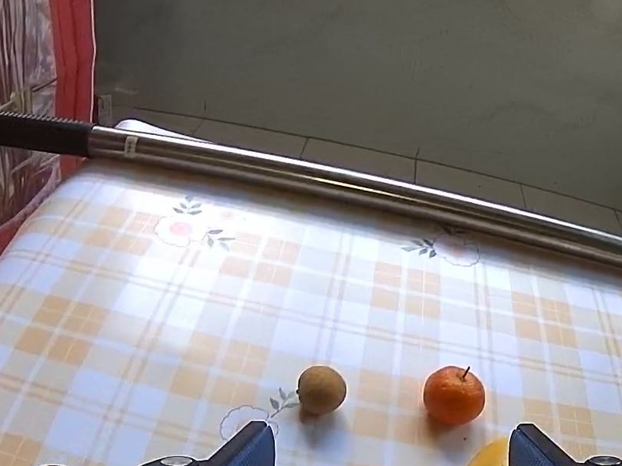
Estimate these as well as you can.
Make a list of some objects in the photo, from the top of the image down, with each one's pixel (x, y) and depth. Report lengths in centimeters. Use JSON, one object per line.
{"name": "brown round fruit", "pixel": [321, 390], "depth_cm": 30.6}
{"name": "brown round fruit", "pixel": [453, 396], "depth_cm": 31.7}

